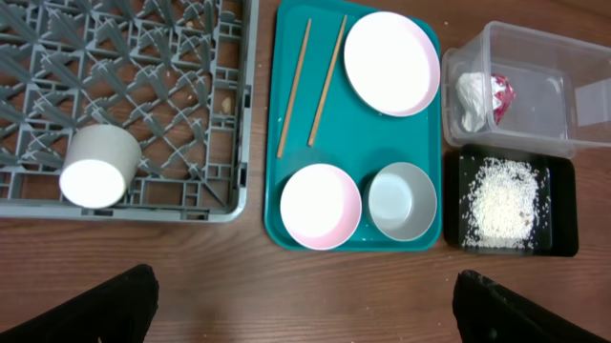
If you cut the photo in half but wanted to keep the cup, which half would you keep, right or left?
left
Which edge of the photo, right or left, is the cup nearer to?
left
